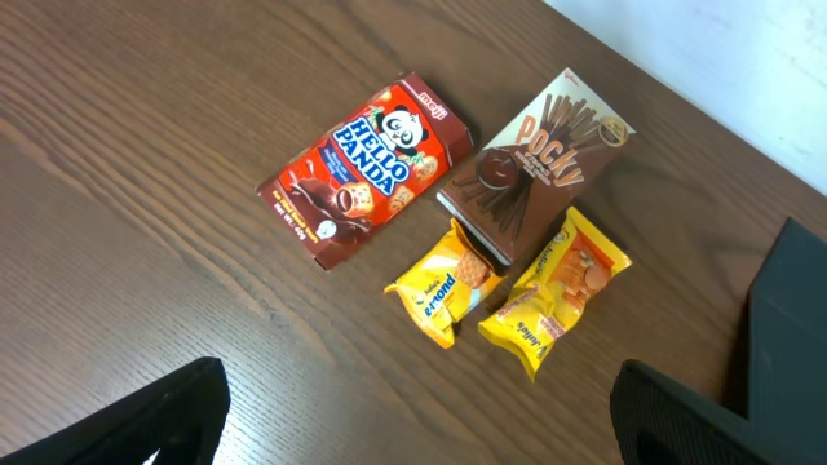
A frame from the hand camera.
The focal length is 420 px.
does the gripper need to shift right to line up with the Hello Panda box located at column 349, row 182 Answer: No.
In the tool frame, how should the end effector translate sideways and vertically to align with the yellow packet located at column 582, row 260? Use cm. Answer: 12.1 cm right, 8.1 cm down.
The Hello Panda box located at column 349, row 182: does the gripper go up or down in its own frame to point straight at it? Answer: Down.
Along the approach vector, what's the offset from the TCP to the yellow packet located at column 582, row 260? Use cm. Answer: 19.6 cm.
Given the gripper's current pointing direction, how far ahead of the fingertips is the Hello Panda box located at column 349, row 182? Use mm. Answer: 200 mm.
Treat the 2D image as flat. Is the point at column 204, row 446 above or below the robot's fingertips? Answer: Below.
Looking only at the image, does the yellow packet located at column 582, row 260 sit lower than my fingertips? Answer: No.
